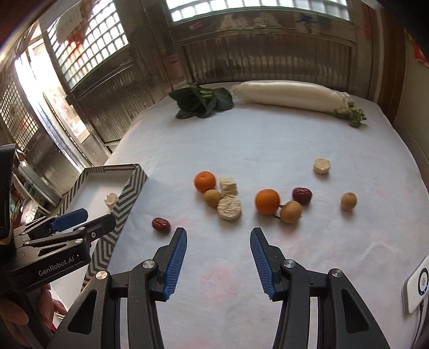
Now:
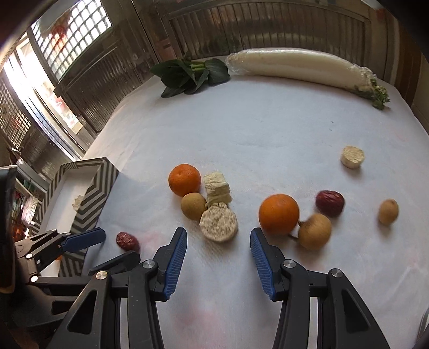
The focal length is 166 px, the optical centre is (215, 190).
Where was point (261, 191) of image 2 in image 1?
[256, 189]
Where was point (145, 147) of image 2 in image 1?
[169, 159]
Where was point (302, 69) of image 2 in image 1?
[291, 99]
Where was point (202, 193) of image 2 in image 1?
[218, 190]
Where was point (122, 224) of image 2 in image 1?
[154, 214]
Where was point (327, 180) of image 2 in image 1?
[302, 182]
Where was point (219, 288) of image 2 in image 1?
[230, 251]
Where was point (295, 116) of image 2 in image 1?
[283, 138]
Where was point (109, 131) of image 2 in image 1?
[130, 143]
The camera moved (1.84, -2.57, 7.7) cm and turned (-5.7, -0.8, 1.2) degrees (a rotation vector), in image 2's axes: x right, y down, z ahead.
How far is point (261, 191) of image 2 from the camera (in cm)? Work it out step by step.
Same point in image 1: (256, 189)
Lens distortion: small
Without the rotation = (256, 189) rotated by (5.7, 0.8, -1.2) degrees = (259, 171)
Disparity in y = 171 - 191 = -20 px
Pixels from centre = 171 - 190 = -19 px
Depth = (focal length * move down - pixels from centre * move ahead) / disparity = (166 * (-2.57) - (-19) * 7.7) / (-20) = (-426.62 - (-146.3)) / (-20) = -280.32 / (-20) = 14.0 cm
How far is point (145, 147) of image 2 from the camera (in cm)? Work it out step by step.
Same point in image 1: (169, 159)
Lens distortion: too large to triangulate
Depth ~ 23.2 cm
